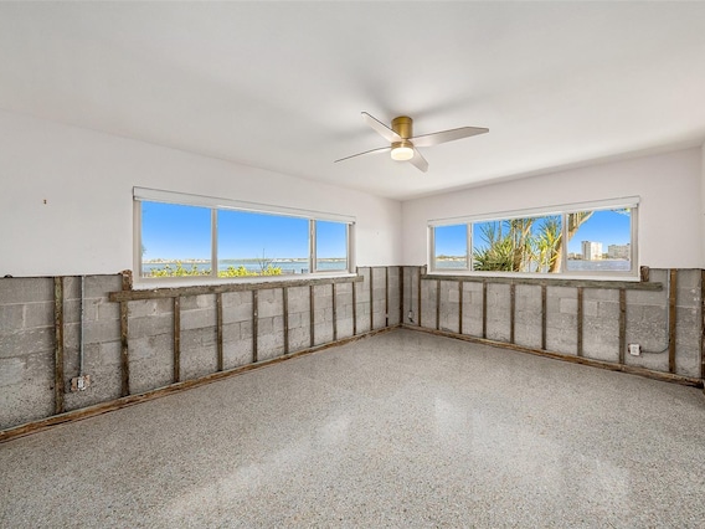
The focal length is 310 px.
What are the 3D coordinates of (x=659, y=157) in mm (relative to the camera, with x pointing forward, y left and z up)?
(3369, -3509, 1223)

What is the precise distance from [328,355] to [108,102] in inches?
141

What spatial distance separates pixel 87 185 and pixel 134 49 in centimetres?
173

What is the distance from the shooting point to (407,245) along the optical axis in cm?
607

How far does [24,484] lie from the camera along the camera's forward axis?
6.76 feet

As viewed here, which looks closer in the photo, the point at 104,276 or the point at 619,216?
the point at 104,276

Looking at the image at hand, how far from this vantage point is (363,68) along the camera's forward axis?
1.94 m

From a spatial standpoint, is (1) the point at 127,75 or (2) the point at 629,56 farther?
(1) the point at 127,75

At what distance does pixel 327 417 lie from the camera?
8.96ft

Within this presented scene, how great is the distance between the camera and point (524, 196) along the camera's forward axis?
4.43 metres

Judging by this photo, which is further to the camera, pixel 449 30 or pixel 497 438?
pixel 497 438

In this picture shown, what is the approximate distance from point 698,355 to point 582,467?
253 centimetres

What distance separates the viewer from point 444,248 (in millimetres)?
5608

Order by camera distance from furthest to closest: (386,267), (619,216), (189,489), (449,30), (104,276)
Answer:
(386,267)
(619,216)
(104,276)
(189,489)
(449,30)

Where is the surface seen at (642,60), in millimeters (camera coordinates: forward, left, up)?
(1776, -1739, 1222)

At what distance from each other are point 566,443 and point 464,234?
11.9 feet

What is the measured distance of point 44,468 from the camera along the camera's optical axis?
87.2 inches

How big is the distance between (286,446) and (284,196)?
3.12 metres

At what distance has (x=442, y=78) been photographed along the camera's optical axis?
2021mm

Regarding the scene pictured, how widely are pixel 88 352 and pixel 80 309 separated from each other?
1.28 feet

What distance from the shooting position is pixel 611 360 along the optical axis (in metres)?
3.69

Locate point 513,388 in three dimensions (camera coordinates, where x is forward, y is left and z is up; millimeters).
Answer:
(3205, -1703, -1302)

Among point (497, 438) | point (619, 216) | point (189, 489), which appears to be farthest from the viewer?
point (619, 216)
